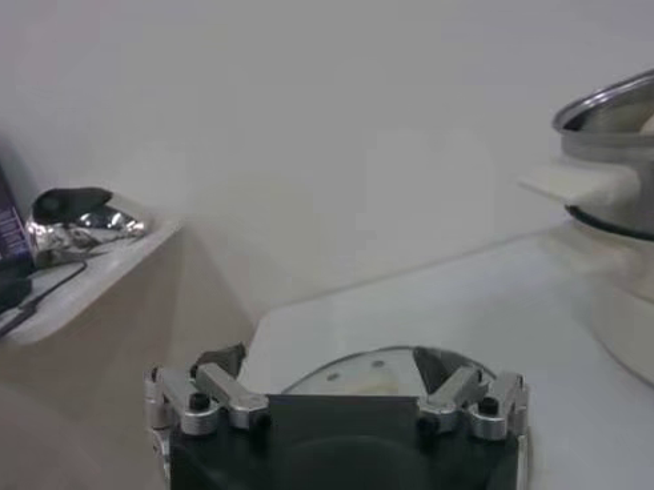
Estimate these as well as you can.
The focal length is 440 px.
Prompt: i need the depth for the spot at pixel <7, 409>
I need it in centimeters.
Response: 89.0

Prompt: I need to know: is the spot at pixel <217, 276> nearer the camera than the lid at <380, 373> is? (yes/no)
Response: no

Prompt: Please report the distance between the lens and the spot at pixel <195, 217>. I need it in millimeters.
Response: 729

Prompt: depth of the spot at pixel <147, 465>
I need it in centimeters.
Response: 90.4

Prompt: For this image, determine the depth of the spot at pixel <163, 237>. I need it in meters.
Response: 0.661

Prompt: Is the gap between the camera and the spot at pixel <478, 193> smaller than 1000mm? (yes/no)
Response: yes

